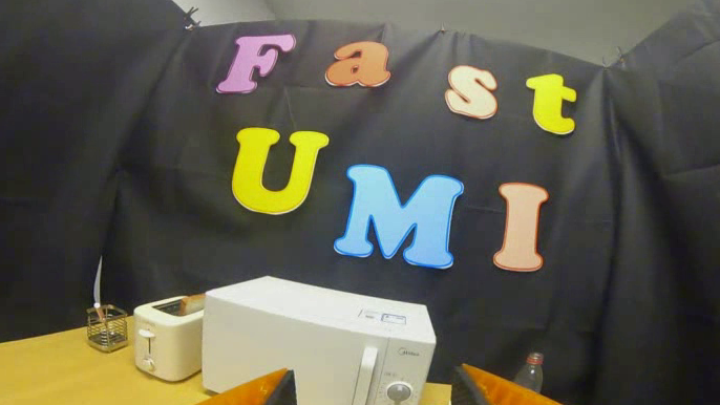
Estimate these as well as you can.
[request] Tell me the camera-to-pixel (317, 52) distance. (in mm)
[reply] approximately 1169mm
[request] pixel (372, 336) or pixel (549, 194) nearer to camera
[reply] pixel (372, 336)
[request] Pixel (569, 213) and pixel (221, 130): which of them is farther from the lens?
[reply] pixel (221, 130)
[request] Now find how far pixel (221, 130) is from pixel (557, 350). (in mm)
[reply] approximately 1341mm
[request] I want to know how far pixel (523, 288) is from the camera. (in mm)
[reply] approximately 873mm
